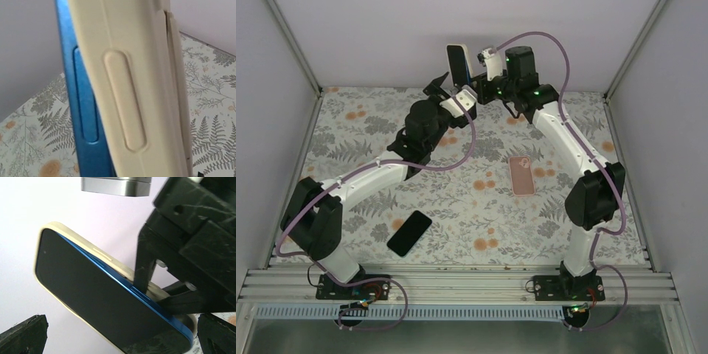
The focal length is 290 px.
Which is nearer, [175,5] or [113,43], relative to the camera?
[113,43]

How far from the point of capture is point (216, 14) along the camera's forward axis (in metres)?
0.485

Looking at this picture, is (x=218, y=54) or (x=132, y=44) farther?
(x=218, y=54)

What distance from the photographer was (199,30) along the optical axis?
1.859ft

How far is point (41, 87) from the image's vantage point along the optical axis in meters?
0.762

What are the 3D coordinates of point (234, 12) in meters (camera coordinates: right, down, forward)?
(0.187, -0.125, 0.441)

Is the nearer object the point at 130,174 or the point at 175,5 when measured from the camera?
the point at 130,174

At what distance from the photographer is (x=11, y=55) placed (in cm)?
69.2

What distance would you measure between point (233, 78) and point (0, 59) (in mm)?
492

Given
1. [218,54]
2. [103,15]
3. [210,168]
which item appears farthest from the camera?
[218,54]

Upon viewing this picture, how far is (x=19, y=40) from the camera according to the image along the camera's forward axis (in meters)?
0.686

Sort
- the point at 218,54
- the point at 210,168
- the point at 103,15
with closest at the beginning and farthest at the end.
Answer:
1. the point at 103,15
2. the point at 210,168
3. the point at 218,54

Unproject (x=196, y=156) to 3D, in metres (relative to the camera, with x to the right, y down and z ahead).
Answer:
(0.121, 0.106, 0.427)

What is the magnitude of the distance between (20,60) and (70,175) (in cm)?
31.7

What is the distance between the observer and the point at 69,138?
0.565 m

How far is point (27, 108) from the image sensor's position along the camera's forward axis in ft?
2.205

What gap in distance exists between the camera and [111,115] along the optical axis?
0.047m

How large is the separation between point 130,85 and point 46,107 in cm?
62.2

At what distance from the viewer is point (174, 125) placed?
5.0 centimetres

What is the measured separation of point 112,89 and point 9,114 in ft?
2.465

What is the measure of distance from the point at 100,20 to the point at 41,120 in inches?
23.95

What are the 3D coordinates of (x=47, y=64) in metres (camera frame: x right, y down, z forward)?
(-0.163, -0.057, 0.744)
